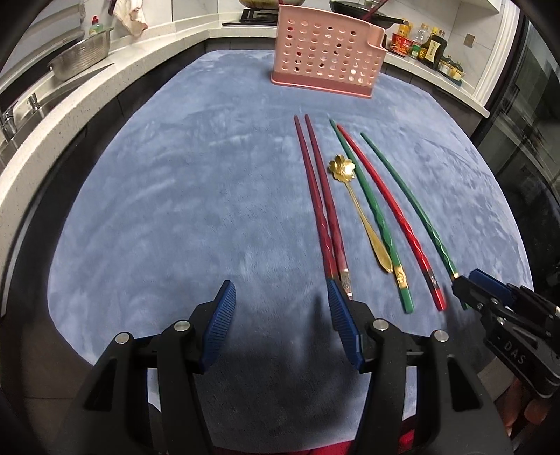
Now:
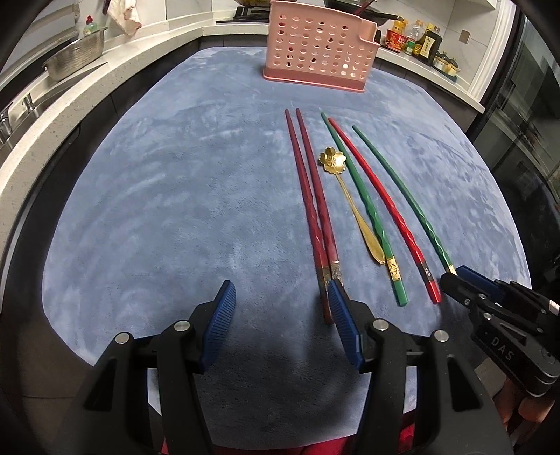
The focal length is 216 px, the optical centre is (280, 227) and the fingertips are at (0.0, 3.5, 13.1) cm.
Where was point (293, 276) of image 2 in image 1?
[303, 284]
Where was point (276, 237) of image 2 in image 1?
[287, 245]
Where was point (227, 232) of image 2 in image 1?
[238, 240]
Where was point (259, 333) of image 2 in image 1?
[269, 340]
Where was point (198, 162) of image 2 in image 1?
[208, 167]
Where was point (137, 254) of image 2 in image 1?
[146, 260]
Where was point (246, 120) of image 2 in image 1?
[255, 126]
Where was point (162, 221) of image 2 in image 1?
[171, 227]
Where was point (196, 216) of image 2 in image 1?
[206, 223]
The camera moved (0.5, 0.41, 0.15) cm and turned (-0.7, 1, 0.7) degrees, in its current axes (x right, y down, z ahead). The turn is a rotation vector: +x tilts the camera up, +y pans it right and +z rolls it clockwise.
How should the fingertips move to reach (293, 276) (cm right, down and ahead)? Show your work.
Match in image 1: (303, 284)
Lens distortion: small
With the camera's turn undone = (303, 284) rotated by (0.7, -1, -0.7) degrees = (300, 281)
Shift in x = 300 - 293 = 7 px, too small to triangulate
Depth ≈ 14.5 cm
Right of the camera = (x - centre x) * depth / focal length = (293 - 280) * 14.5 / 216 = 0.9 cm
Down from the camera = (y - centre y) * depth / focal length = (276 - 227) * 14.5 / 216 = 3.3 cm
From the fingertips = (right, down, depth) - fingertips = (0.9, 3.3, 14.5) - (0.0, 3.5, 13.1) = (0.9, -0.2, 1.4) cm
Would closing now pinch that exact spot? maybe
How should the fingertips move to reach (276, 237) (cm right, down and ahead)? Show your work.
Match in image 1: (287, 245)
Lens distortion: small
With the camera's turn undone = (287, 245) rotated by (0.7, -1, -0.7) degrees = (283, 242)
Shift in x = 283 - 276 = 7 px, too small to triangulate
Depth ≈ 15.8 cm
Right of the camera = (x - centre x) * depth / focal length = (276 - 280) * 15.8 / 216 = -0.3 cm
Down from the camera = (y - centre y) * depth / focal length = (237 - 227) * 15.8 / 216 = 0.7 cm
From the fingertips = (right, down, depth) - fingertips = (-0.3, 0.7, 15.8) - (0.0, 3.5, 13.1) = (-0.3, -2.8, 2.7) cm
Would closing now pinch that exact spot? no
